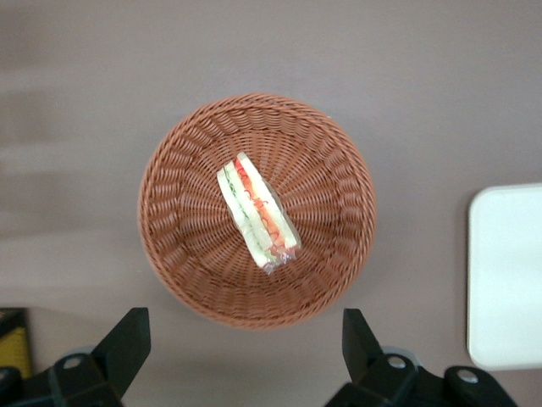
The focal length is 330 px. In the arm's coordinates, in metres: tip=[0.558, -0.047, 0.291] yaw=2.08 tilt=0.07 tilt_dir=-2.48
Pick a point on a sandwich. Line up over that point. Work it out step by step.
Sandwich: at (257, 213)
Going straight down, the gripper lands at: (262, 241)
Gap right in the picture ≈ -0.005 m
Gap up in the picture ≈ 0.027 m
Picture right, in the arm's axes = (cos(yaw), sin(yaw)) = (cos(2.08), sin(2.08)) = (-0.487, 0.873)
Picture up, in the arm's axes = (-sin(yaw), cos(yaw)) = (-0.873, -0.487)
Move = gap right · picture right + gap up · picture up = -0.005 · (-0.487, 0.873) + 0.027 · (-0.873, -0.487) = (-0.021, -0.018) m
Target = tip + move = (0.558, -0.047) + (-0.021, -0.018) = (0.537, -0.065) m
Distance to move = √((-0.021)² + (-0.018)²) = 0.028 m
Already lined up (within 0.02 m)? 0.028 ≥ 0.02, so no
